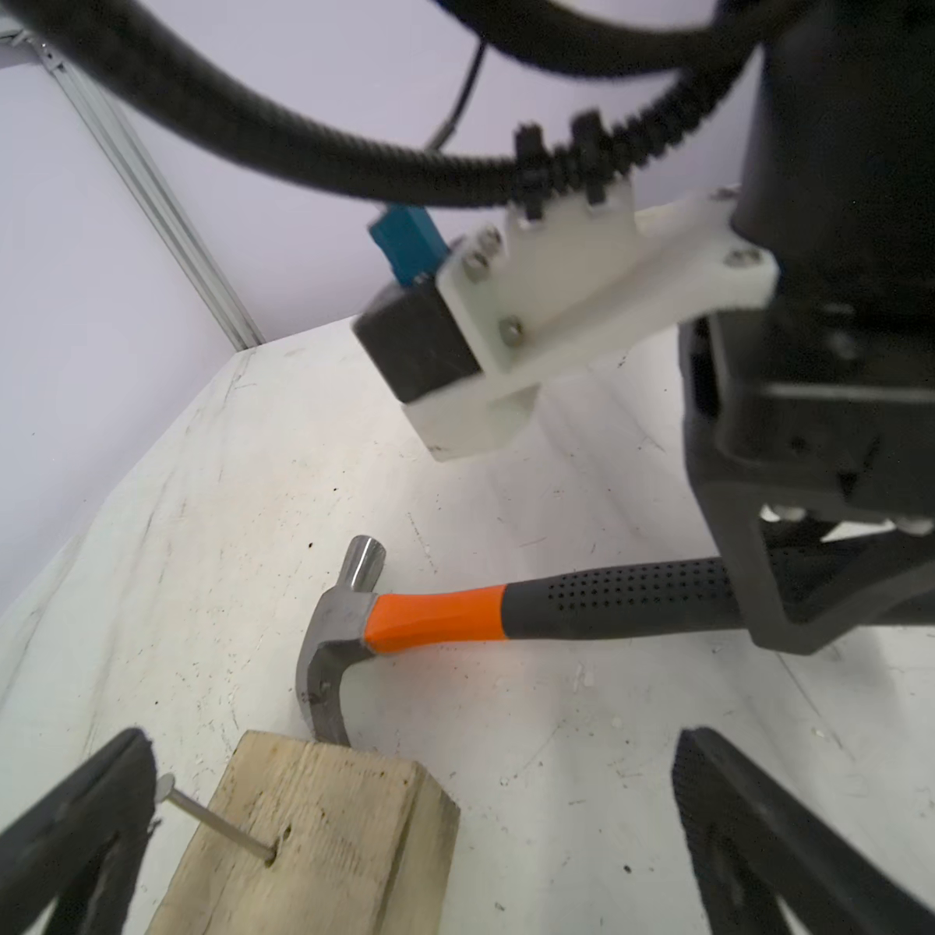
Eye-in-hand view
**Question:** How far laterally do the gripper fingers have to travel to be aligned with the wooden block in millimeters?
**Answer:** 20 mm left

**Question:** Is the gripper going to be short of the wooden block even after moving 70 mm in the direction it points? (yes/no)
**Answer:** No

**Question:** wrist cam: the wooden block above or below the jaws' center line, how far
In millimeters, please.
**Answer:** 78 mm down

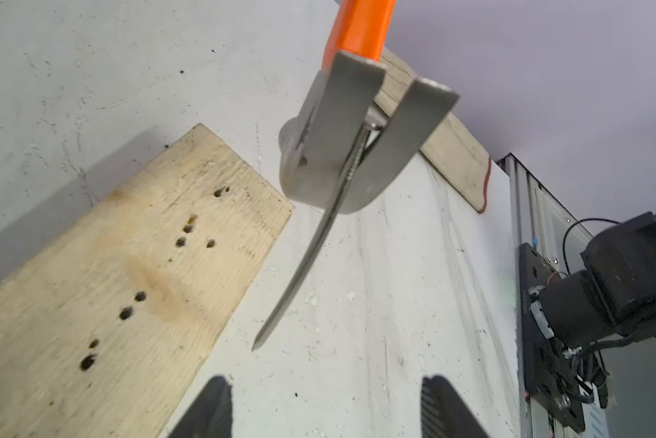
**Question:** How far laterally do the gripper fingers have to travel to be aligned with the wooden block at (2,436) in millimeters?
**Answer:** 106 mm left

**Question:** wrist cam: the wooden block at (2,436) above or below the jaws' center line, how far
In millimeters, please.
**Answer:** 42 mm down

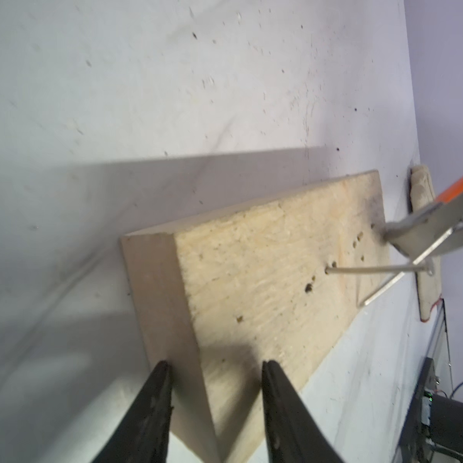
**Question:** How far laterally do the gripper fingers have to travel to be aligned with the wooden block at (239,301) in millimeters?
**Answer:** 6 mm right

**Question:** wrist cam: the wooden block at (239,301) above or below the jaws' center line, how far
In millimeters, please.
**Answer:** 25 mm up

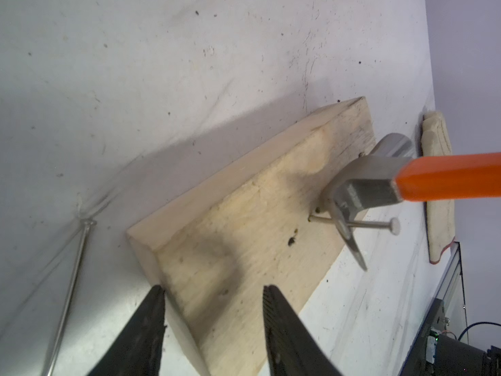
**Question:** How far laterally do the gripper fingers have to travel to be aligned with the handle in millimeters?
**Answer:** 113 mm right

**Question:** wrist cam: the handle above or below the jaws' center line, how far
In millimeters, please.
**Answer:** 37 mm up

